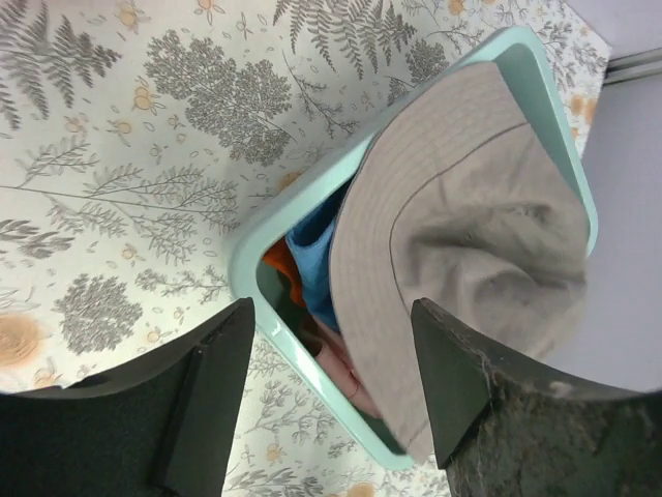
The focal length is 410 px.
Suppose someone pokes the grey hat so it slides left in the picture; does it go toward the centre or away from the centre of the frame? Toward the centre
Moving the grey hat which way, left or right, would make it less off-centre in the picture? Left
